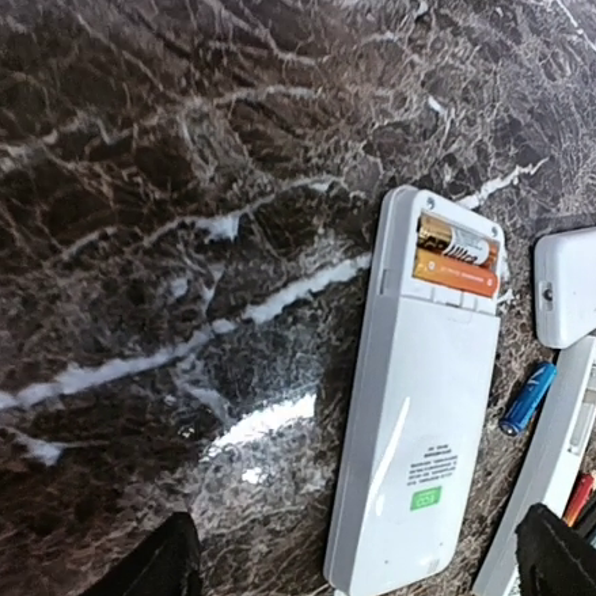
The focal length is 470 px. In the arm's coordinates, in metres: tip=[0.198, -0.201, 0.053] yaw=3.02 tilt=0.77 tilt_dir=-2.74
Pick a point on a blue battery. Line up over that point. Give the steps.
Blue battery: at (516, 420)
Going straight down, the gripper lands at: (263, 473)
Error right in the picture ≈ 0.121 m
Error up in the picture ≈ -0.012 m (measured parallel to the ground, though from here the point appears above the landing spot)
Picture right, in the arm's axes = (cos(yaw), sin(yaw)) = (cos(3.02), sin(3.02)) = (-0.993, 0.121)
Picture up, in the arm's axes = (-sin(yaw), cos(yaw)) = (-0.121, -0.993)
Move = error right × picture right + error up × picture up = 0.121 × (-0.993, 0.121) + (-0.012) × (-0.121, -0.993) = (-0.119, 0.027) m
Goal = tip + move = (0.198, -0.201) + (-0.119, 0.027) = (0.079, -0.174) m
Length of the move = √((-0.119)² + 0.027²) = 0.122 m
Lined up to begin with (within 0.02 m)? 0.122 ≥ 0.02, so no
